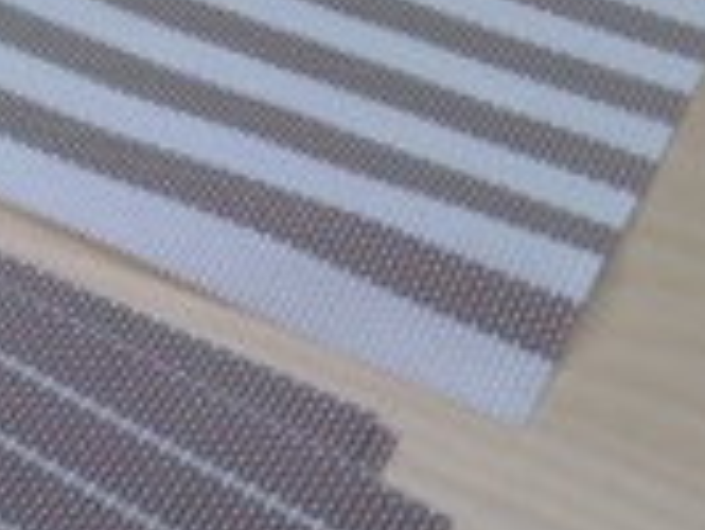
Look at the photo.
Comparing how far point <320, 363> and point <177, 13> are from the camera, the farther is point <177, 13>.
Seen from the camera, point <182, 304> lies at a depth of 20.5cm.
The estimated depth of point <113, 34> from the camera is 24.9cm.
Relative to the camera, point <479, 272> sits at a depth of 21.4cm.
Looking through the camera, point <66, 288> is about 20.3cm away.
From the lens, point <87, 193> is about 21.8cm away.
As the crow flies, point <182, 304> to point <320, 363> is 2.7cm.
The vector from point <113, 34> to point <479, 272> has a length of 9.7cm.
